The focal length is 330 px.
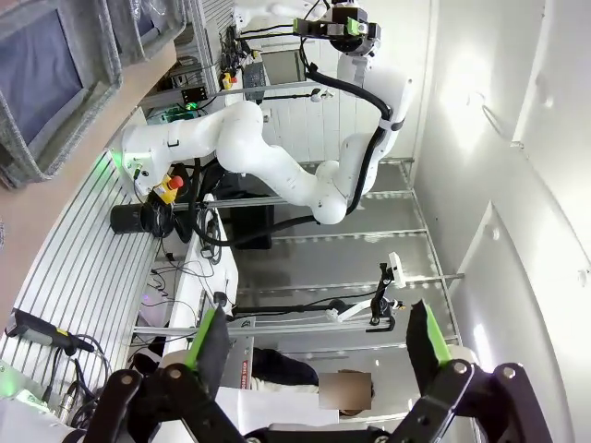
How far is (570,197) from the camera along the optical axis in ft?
4.499

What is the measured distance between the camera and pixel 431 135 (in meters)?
3.318

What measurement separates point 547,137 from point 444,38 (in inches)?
65.43

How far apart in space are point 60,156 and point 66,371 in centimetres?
45.8

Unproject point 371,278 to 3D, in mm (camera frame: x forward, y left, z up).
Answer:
(3177, -702, -506)

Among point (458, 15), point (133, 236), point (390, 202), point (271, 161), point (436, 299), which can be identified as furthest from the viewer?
point (390, 202)

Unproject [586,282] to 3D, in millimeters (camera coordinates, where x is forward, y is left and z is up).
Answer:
(1240, -1473, -292)

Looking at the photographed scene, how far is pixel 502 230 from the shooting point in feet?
6.945

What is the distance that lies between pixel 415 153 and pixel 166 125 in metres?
3.553

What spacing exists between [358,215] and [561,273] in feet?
7.833

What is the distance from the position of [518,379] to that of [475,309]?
292.5 cm

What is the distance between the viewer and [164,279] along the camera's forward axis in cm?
137.6

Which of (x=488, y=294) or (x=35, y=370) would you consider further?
(x=488, y=294)

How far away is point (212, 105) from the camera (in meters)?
2.025

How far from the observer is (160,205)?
1.036 meters

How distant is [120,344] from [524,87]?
2.358 meters

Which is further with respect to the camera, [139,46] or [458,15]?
[458,15]

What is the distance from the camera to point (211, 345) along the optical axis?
117 millimetres

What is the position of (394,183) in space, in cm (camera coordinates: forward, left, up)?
(389.5, -114.5, 51.3)

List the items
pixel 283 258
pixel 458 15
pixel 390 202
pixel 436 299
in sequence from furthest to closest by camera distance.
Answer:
pixel 390 202, pixel 283 258, pixel 436 299, pixel 458 15

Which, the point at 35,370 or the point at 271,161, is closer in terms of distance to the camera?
the point at 35,370

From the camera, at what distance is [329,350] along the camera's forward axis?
2.813m

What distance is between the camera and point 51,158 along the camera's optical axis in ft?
1.165
